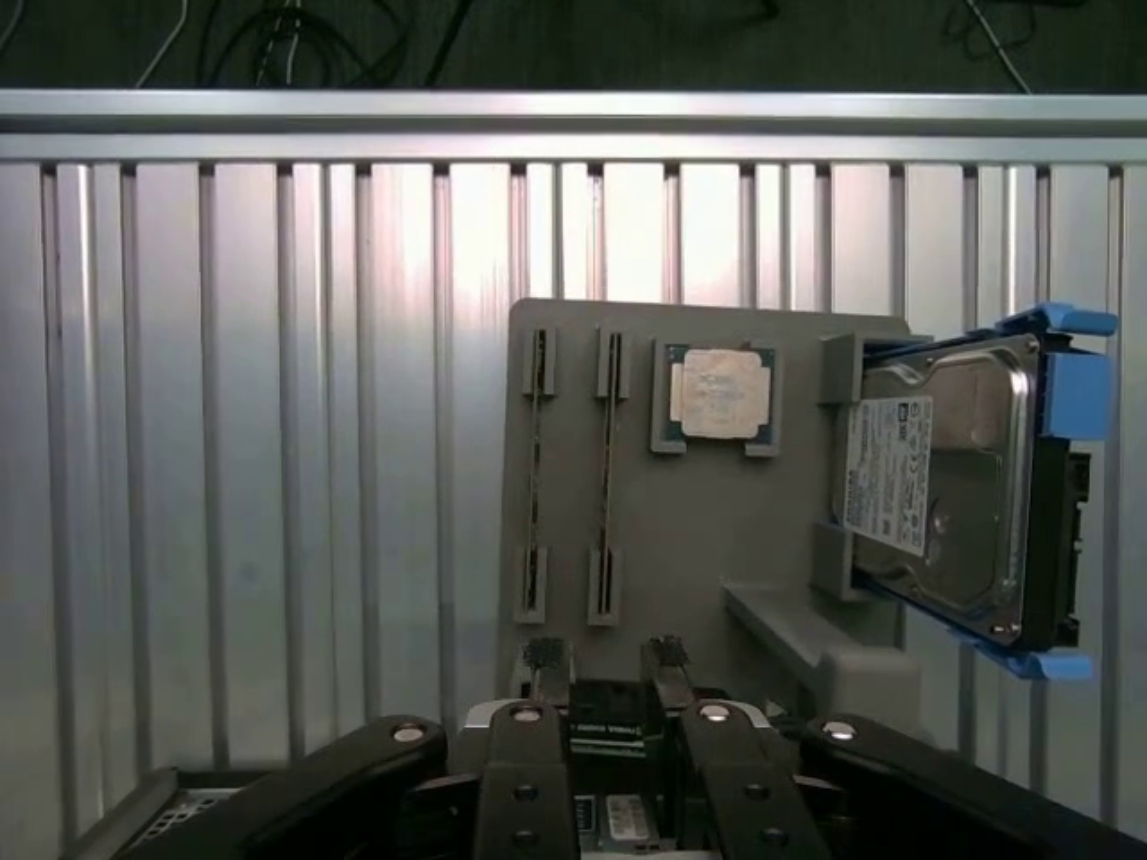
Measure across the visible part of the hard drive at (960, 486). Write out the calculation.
Real size ≈ 10.3 cm
Edge pixels: (952, 623), (970, 337)
Size in the image = sqrt((970 - 952)^2 + (623 - 337)^2) = 287 px
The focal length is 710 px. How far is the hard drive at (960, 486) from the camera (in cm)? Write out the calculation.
Distance from the camera = focal length * real size / size in the image = 710 * 10.3 / 287 = 25.5 cm
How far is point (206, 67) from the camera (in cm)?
119.1
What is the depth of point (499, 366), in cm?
36.3
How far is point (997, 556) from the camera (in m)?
0.227
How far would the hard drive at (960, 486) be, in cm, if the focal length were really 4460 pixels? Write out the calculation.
Distance from the camera = focal length * real size / size in the image = 4460 * 10.3 / 287 = 160.1 cm
